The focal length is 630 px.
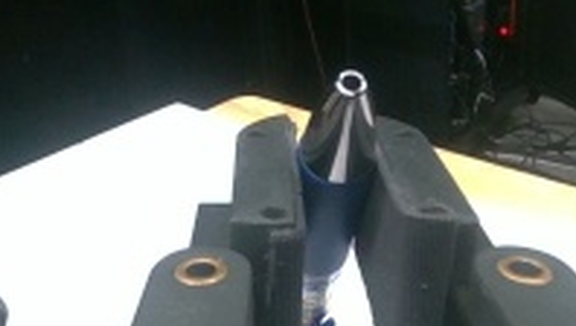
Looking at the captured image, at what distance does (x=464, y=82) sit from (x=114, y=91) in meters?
1.12

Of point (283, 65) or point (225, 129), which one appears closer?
point (225, 129)

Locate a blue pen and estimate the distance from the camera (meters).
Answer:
(333,196), 0.094 meters

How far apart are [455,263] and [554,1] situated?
2062mm

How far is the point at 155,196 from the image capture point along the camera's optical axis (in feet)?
1.70

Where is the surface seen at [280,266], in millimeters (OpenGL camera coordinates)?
(-1, -12, -74)

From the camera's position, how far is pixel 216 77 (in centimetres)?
149.4

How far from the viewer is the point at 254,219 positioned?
0.07 meters

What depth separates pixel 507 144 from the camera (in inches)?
80.04

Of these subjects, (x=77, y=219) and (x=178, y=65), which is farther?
(x=178, y=65)

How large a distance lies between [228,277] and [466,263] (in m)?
0.03

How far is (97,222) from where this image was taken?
1.586ft

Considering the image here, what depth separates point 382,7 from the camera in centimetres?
155.7

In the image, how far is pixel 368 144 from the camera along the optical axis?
9.2 centimetres

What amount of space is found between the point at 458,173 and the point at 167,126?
286 mm

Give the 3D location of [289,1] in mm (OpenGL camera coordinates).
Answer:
(2, 393, -1519)

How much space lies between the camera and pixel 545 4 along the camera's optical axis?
1.95m

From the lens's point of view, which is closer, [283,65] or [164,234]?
[164,234]
